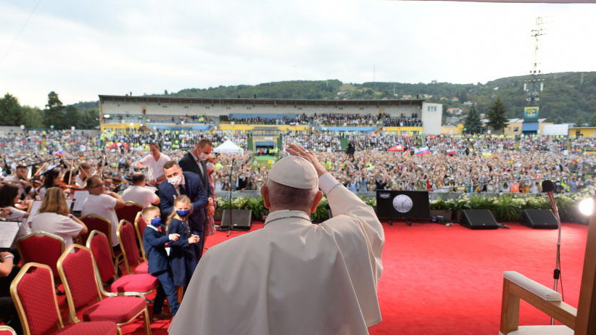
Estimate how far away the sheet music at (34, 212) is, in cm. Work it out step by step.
Endpoints: (36, 200), (28, 223)
Physical span ~ 35.5 cm
Apparent span = sqrt((36 - 28)**2 + (223 - 200)**2) = 24 px
Focal length ~ 350 px
Depth = focal length * physical span / apparent span = 350 * 35.5 / 24 = 517.7 cm
